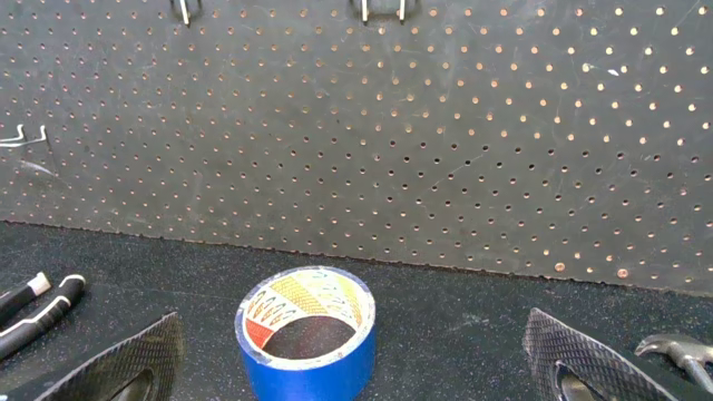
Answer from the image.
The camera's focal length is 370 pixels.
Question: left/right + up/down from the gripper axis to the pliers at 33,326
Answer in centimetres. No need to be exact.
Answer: 25cm left and 15cm down

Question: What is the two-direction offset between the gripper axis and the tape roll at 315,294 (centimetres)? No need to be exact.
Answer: 3cm left and 12cm down

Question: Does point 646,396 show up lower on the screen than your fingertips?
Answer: yes

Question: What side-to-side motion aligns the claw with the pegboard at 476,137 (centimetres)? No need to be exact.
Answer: 9cm right

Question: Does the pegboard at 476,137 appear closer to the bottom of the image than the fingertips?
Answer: no

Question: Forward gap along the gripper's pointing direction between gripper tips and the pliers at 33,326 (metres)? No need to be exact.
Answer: 0.13m

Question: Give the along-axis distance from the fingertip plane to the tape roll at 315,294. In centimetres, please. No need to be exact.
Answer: 14cm

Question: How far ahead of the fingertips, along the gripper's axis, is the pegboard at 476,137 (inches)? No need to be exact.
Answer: 8in

